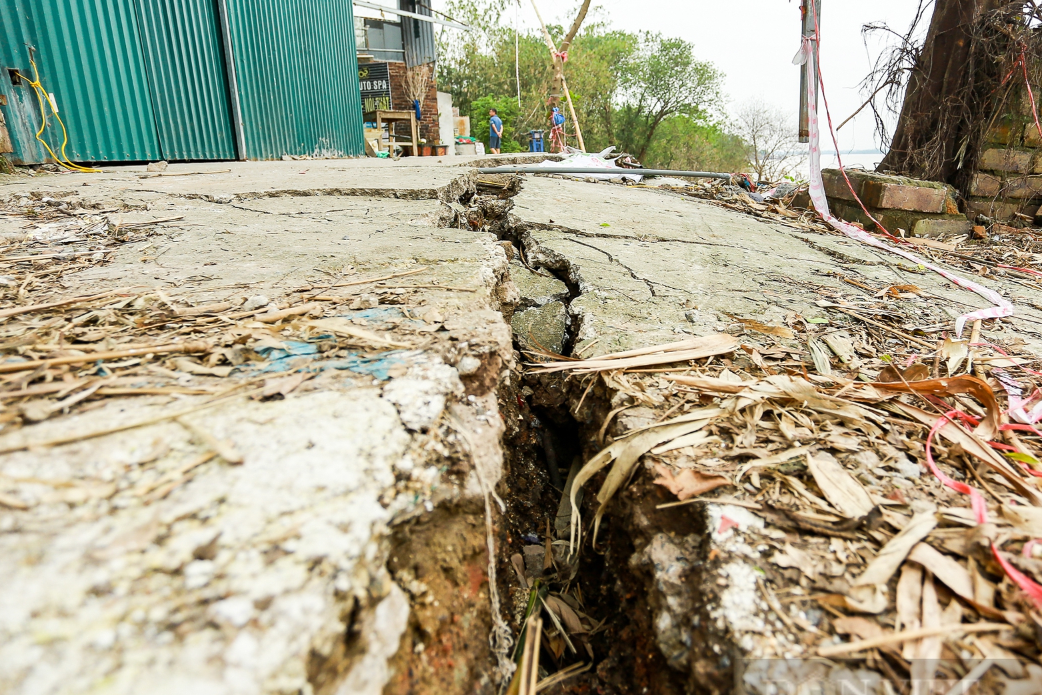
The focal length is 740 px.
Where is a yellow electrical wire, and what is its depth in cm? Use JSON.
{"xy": [43, 127], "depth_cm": 390.7}
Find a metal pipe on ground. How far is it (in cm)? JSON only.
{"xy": [598, 169], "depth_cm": 487.9}
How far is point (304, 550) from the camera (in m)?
1.177
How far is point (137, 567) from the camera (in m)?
1.138
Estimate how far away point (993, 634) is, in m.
1.243
